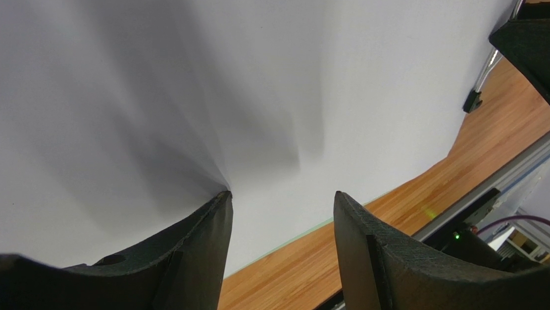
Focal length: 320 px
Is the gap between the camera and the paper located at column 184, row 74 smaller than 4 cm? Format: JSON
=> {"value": false}
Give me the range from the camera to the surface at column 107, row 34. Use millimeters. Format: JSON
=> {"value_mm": 85}
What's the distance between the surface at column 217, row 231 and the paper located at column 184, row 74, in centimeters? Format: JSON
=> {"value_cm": 5.4}
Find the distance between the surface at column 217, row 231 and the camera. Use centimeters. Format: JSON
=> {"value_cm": 11.4}
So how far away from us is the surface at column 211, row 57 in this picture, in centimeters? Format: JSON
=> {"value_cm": 10.4}
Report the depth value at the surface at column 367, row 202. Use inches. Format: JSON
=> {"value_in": 9.7}
